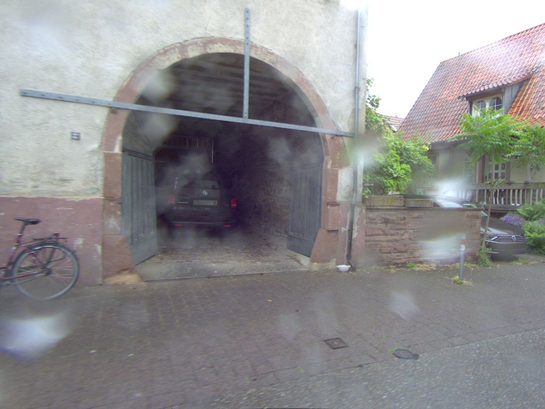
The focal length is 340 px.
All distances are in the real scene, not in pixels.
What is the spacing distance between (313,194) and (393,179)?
347 centimetres

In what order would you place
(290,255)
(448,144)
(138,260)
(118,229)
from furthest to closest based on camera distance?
(448,144), (290,255), (138,260), (118,229)

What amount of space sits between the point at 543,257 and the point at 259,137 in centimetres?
847

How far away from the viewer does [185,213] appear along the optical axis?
847 centimetres

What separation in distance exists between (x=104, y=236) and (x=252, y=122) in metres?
2.91

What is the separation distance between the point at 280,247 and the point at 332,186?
2160 millimetres

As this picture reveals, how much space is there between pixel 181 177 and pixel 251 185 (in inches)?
113

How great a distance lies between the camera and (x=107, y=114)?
5.12m

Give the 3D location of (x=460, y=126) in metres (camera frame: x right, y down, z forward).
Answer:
(4.53, -1.80, 7.82)

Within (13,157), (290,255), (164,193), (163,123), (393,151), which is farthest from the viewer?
(163,123)

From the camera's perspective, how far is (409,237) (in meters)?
7.10

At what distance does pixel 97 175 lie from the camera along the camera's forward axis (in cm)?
508

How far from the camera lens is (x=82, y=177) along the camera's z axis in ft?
16.5

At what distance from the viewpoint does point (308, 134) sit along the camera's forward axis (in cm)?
716

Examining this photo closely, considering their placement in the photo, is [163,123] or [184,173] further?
[163,123]

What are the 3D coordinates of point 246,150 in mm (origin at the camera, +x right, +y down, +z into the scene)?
(-864, -1746, 11338)

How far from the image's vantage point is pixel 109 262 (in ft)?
17.0

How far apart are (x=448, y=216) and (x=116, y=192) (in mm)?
6671

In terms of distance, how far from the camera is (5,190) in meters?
4.66

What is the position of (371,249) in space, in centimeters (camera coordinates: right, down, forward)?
(209, 91, 693)

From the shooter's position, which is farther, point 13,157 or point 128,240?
point 128,240

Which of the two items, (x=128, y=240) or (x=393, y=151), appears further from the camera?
(x=393, y=151)

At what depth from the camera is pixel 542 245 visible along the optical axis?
9212mm
